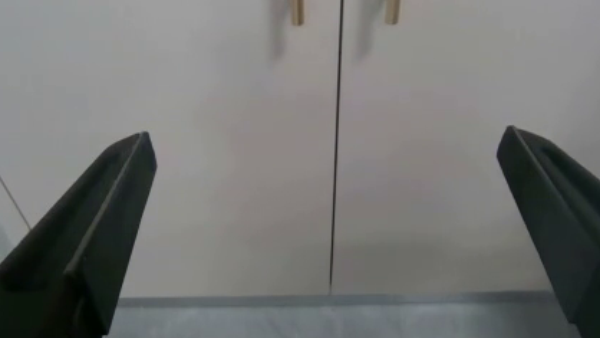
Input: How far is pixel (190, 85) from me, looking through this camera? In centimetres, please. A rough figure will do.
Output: 51 centimetres
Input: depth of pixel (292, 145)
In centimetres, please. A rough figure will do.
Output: 57 centimetres
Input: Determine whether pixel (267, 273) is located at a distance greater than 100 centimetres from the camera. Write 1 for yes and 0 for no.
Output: 0
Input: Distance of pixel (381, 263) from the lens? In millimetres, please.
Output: 748 millimetres
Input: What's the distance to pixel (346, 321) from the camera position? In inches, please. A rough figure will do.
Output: 30 inches
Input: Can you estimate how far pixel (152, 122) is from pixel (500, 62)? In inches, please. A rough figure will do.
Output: 16 inches
